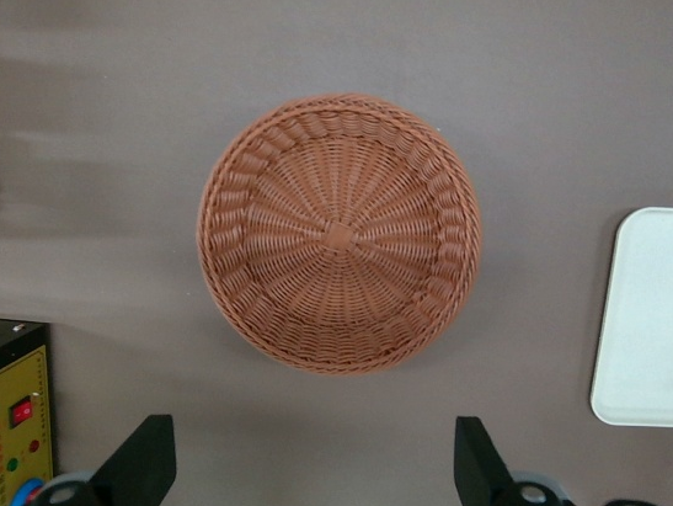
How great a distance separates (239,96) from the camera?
527 millimetres

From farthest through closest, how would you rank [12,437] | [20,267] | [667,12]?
[20,267] → [12,437] → [667,12]

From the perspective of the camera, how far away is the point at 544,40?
500 millimetres

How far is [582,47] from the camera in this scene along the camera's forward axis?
0.50 m

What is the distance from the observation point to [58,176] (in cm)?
55.5

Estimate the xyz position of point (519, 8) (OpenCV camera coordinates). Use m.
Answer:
(0.191, -0.255, 0.496)

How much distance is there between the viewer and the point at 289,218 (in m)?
0.54

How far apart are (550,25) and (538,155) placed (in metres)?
0.13

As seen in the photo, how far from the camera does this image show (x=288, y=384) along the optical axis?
0.58 metres

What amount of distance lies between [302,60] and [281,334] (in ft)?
0.98

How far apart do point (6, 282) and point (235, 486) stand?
37.7 centimetres

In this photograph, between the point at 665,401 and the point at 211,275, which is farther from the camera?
the point at 665,401

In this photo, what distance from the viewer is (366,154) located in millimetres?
519

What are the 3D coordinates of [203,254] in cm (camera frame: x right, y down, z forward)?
(-13.9, 0.2, 50.6)

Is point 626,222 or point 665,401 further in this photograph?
point 665,401

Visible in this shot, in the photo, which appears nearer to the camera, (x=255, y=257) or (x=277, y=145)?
(x=277, y=145)

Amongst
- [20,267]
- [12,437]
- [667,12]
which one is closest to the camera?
[667,12]

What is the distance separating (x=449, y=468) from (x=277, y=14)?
57.1 centimetres

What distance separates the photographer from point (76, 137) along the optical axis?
1.790 ft

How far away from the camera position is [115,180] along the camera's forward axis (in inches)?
21.71

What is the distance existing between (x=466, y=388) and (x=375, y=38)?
41.4cm

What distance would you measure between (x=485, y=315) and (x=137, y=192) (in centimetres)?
42.7

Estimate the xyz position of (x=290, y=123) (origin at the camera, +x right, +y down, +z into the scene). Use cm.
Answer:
(-4.5, -13.0, 48.9)
